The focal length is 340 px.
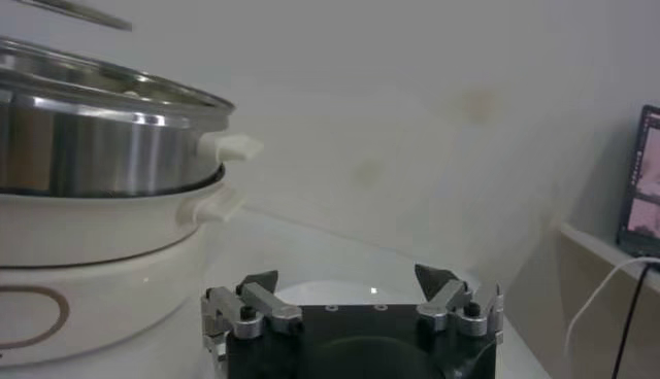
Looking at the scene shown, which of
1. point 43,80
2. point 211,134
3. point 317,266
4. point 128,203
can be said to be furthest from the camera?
point 317,266

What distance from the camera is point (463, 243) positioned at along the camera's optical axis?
69.5cm

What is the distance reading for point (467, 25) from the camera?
605 millimetres

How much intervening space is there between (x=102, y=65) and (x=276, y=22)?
30.6 centimetres

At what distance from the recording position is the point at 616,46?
606mm

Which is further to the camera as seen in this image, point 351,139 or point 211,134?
point 351,139

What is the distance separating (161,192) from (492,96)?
59.2 cm

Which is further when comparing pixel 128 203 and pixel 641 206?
pixel 641 206

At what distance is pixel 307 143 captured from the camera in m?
0.660

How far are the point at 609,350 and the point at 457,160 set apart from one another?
390 millimetres

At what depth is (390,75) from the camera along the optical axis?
62.8 cm

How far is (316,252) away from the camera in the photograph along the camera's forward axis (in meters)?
0.582

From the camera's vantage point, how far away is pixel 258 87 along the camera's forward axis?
0.645m

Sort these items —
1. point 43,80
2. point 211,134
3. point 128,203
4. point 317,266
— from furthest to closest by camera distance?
point 317,266 → point 211,134 → point 128,203 → point 43,80

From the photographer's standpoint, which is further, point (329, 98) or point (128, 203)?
point (329, 98)

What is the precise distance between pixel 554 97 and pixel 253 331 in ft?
2.303

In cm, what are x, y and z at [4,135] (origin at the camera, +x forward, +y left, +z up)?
(20.0, 19.5, 3.6)

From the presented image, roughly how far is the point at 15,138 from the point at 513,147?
70.1 centimetres

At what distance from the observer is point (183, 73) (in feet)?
2.109

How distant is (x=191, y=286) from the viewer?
14.76 inches

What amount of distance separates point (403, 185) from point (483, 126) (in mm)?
186

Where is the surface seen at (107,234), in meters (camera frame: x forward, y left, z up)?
(0.253, 0.169, -0.029)

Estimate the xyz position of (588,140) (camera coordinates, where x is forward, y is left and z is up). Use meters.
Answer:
(0.643, -0.489, 0.106)
